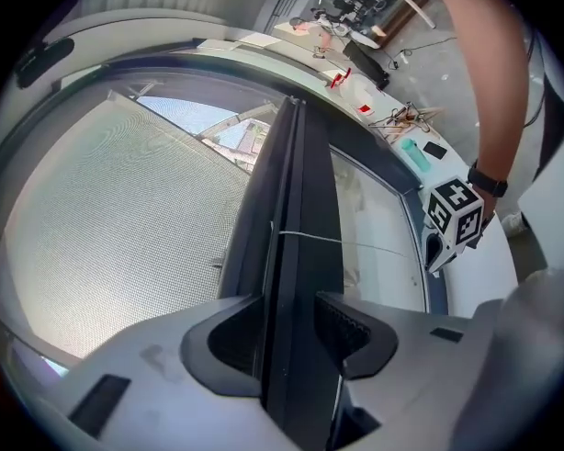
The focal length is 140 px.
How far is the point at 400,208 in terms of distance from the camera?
0.582 metres

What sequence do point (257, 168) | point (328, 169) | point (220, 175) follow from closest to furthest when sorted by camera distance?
point (257, 168)
point (328, 169)
point (220, 175)

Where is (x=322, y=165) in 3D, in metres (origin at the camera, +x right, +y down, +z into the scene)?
(0.067, -0.100, 0.215)

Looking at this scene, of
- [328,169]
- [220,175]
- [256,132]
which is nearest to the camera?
[328,169]

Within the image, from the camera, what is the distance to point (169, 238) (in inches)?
13.89

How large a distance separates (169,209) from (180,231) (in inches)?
3.11

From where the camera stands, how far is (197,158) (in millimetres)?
476

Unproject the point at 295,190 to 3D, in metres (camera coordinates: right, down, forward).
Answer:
(0.014, -0.038, 0.146)

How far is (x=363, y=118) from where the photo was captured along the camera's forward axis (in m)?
0.835

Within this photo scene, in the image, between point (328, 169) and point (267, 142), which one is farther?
point (328, 169)

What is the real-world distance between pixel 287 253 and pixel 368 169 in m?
0.585

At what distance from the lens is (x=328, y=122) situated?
1.212 ft

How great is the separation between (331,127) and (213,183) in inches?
18.51

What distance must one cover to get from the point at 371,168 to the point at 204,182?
670 millimetres

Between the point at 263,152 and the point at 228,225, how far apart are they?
0.404 m

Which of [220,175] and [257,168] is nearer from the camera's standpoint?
[257,168]

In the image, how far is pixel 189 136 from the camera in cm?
41.9

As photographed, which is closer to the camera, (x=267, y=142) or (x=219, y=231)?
(x=267, y=142)

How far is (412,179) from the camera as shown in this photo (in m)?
0.466

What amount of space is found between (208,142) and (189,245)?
0.387 m

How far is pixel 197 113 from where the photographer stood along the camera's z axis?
0.369m

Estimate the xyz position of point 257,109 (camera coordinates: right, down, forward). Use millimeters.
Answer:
(-78, -354, 351)

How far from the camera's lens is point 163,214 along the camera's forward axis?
354mm
